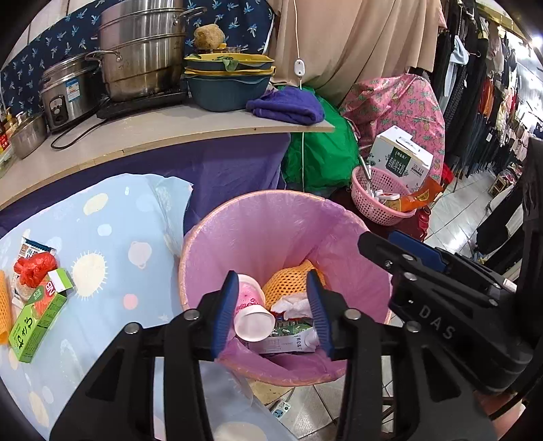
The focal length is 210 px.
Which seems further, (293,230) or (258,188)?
(258,188)

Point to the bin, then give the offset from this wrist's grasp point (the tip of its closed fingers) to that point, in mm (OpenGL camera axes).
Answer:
(282, 216), offset (16, 40, -181)

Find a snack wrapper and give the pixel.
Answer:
(36, 247)

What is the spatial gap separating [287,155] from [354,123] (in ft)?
1.511

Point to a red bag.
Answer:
(34, 270)

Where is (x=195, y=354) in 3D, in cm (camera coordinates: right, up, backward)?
(-2.8, -4.9, -6.1)

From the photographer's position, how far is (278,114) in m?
0.443

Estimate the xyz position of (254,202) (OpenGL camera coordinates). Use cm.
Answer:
(-2.4, 2.4, -28.9)

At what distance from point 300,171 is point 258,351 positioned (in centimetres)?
57.4

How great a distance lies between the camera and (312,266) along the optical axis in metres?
0.346

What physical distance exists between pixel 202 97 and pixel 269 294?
0.471m

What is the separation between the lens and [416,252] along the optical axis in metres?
0.138

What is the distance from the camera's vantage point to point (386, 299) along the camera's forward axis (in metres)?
0.205

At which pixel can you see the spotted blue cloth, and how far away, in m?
(112,237), 0.227 m

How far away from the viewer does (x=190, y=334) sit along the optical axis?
0.066 m

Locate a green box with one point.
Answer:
(36,322)

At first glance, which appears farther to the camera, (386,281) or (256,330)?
(256,330)

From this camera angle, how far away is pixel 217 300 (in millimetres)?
91

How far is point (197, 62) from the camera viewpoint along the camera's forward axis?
355 millimetres

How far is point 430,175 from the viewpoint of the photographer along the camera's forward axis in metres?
0.800

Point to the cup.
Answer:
[253, 315]

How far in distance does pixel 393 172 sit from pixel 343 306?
87.6 centimetres
